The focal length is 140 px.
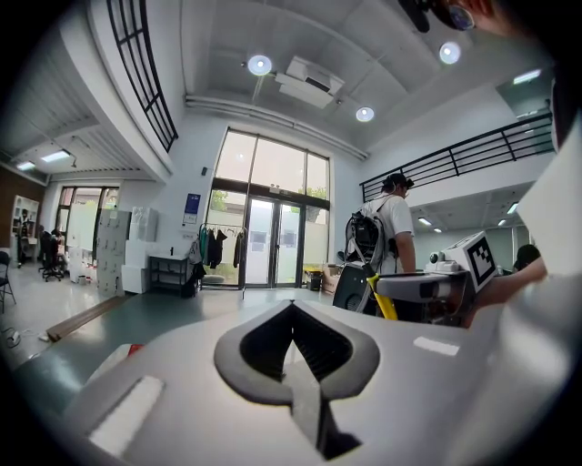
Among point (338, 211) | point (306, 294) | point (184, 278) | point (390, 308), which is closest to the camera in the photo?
point (390, 308)

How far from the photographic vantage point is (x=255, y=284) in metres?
3.28

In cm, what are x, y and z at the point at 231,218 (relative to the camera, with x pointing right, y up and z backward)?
(-142.7, 33.5, -316.1)

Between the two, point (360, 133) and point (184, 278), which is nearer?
point (184, 278)

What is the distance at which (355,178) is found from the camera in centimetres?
446.2

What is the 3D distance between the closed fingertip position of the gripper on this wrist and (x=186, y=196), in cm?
341.6

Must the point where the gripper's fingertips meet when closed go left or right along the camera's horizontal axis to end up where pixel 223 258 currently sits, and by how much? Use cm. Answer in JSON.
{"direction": "left", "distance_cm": 158.2}

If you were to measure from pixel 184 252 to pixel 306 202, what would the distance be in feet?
10.85

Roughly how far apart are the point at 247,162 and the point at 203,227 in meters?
2.07

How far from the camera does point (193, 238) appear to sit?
8.276 ft

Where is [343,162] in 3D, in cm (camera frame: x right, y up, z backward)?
(185.9, 247.9, -435.6)

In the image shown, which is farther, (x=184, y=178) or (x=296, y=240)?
(x=296, y=240)

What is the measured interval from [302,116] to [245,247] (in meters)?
4.33

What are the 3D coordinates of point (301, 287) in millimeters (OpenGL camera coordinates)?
(307, -1527, -3686)

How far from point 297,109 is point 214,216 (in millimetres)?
4163

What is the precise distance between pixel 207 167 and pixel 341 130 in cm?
462.1

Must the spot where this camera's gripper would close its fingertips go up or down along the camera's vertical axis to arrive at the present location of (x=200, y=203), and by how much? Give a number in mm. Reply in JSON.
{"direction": "up", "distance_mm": 691}

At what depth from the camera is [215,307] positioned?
202.4 centimetres

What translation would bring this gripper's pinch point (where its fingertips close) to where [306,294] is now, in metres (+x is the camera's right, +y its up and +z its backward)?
(0.396, -1.468, -3.087)

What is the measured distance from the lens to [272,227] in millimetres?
3550

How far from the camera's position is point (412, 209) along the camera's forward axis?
306.4 cm

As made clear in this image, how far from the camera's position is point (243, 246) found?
295.8cm

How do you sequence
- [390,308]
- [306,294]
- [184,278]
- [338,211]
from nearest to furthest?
[390,308]
[184,278]
[306,294]
[338,211]

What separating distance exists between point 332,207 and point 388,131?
10.994 feet

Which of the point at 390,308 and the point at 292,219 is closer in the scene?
the point at 390,308

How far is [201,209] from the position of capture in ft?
8.67

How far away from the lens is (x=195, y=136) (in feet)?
8.58
